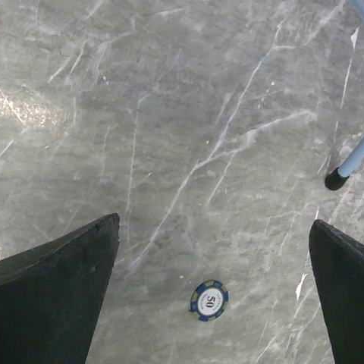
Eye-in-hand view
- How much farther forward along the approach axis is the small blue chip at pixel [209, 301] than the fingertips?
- 3.0 cm
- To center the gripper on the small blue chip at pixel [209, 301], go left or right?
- left
